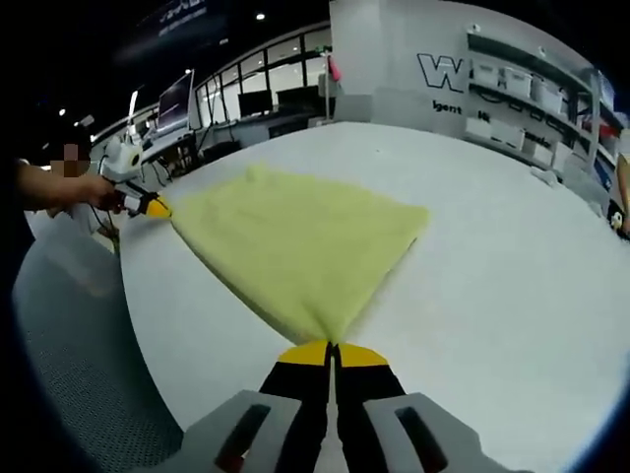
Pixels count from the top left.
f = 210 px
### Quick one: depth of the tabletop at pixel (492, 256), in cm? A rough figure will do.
18 cm

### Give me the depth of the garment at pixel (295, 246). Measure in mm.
201 mm

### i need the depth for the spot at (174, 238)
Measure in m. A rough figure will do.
0.25 m

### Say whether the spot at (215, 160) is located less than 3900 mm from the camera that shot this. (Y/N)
Y

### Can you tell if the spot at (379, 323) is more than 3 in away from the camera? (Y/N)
Y

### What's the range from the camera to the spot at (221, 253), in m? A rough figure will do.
0.21 m

